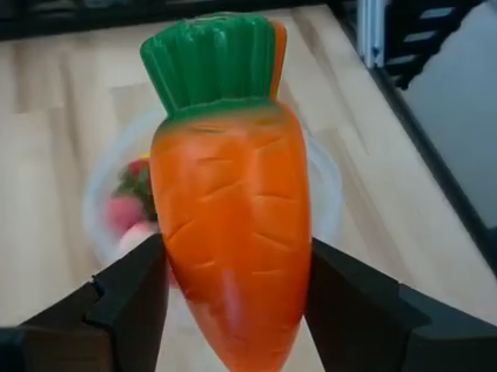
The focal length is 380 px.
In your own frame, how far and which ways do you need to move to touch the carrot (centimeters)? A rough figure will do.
0 centimetres to the left / 3 centimetres up / 2 centimetres back.
